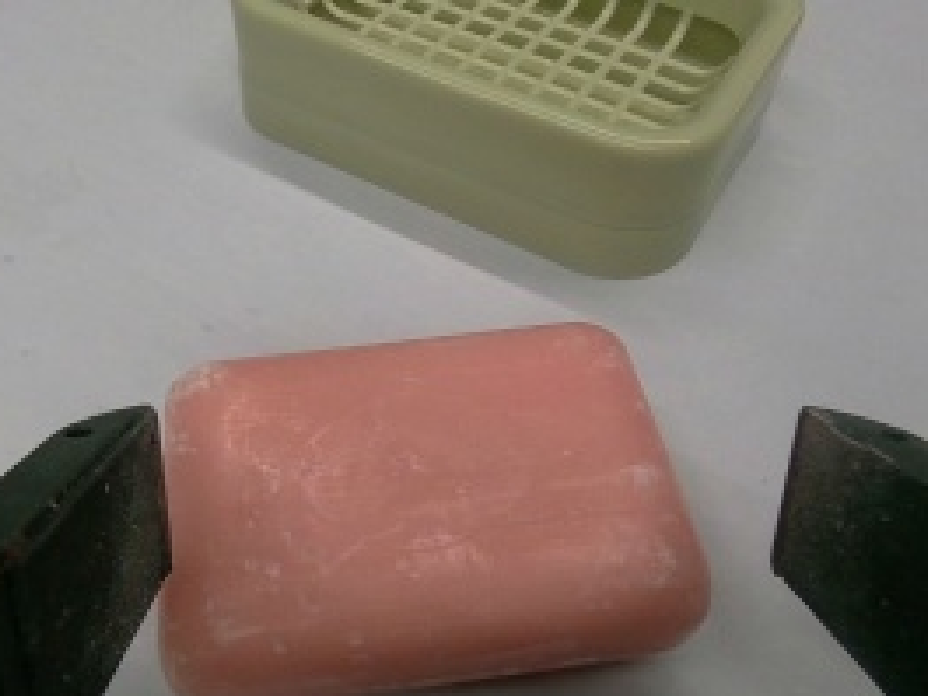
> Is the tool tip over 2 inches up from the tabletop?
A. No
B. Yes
A. No
